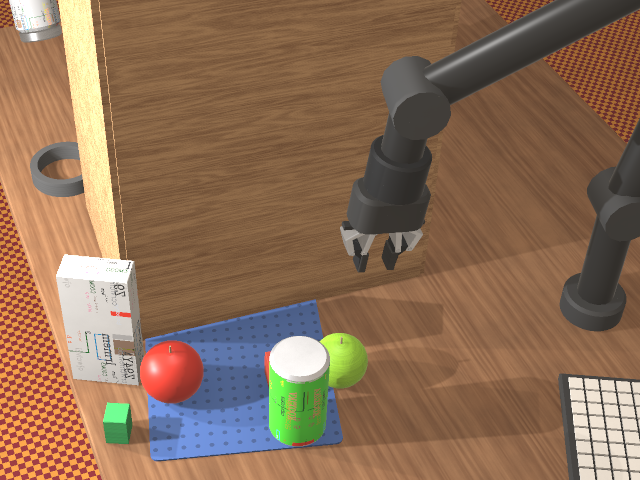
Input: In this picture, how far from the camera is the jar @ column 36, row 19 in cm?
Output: About 164cm
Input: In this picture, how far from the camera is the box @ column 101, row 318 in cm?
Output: About 128cm
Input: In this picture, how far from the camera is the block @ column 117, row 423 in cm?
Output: About 126cm
